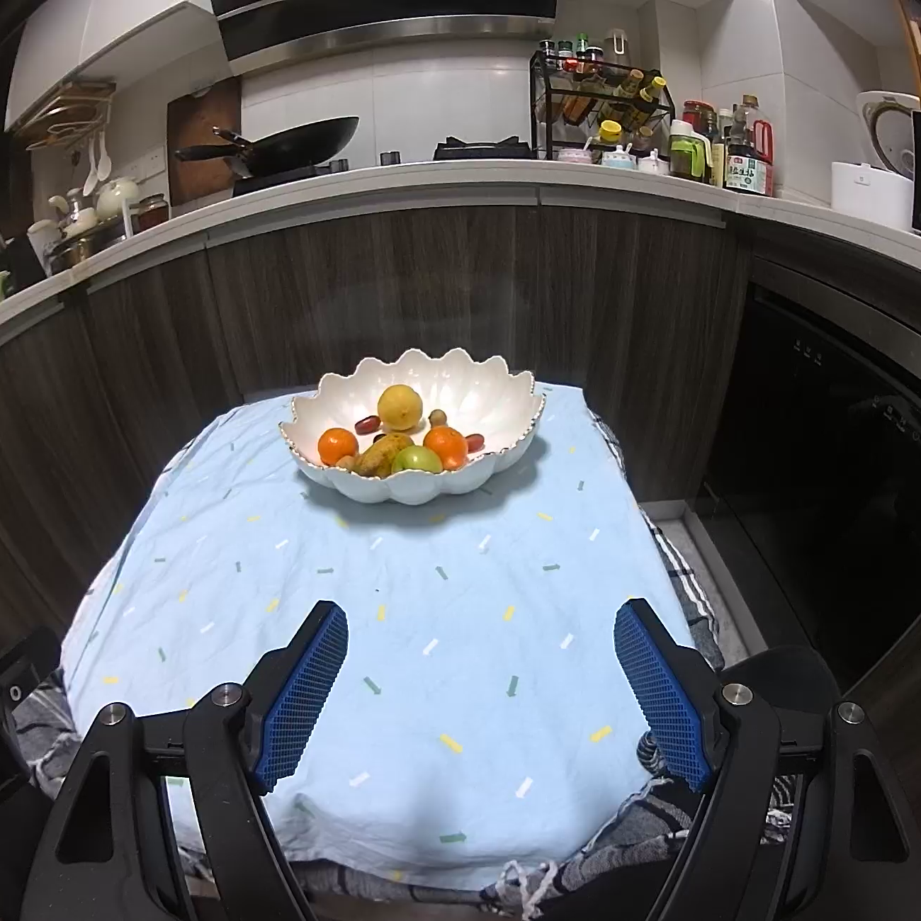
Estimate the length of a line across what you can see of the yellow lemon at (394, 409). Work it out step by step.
True size ≈ 5.3 cm
Edge pixels: (377, 409), (422, 409)
Apparent size = 422 - 377 = 45 px
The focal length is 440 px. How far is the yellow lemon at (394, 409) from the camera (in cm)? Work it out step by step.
Distance = focal length · true size / apparent size = 440 · 5.3 / 45 = 51.8 cm
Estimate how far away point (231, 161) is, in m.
0.65
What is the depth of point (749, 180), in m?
0.57
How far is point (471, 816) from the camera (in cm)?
19.5
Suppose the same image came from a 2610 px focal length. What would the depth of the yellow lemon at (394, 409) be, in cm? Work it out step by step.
Distance = focal length · true size / apparent size = 2610 · 5.3 / 45 = 307.4 cm
